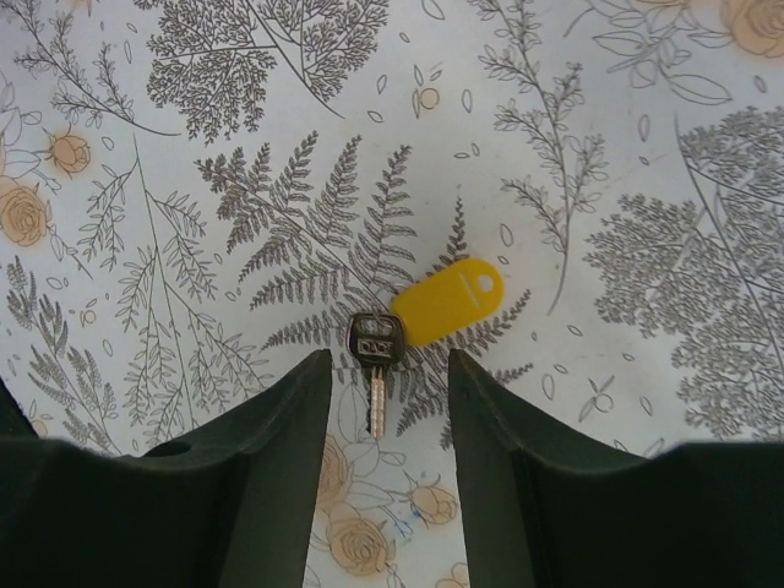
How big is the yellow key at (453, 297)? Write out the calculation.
Actual span ≈ 4.1 cm
Opposite edges: (403, 323), (499, 275)
Apparent span = √((499 − 403)² + (323 − 275)²) = 107 px
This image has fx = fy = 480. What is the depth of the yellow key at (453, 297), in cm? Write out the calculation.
Depth = focal length × actual span ÷ apparent span = 480 × 4.1 ÷ 107 = 18.4 cm
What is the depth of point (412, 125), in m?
0.182
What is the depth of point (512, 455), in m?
0.072
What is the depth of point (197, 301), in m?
0.208
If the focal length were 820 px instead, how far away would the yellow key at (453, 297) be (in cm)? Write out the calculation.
Depth = focal length × actual span ÷ apparent span = 820 × 4.1 ÷ 107 = 31.4 cm
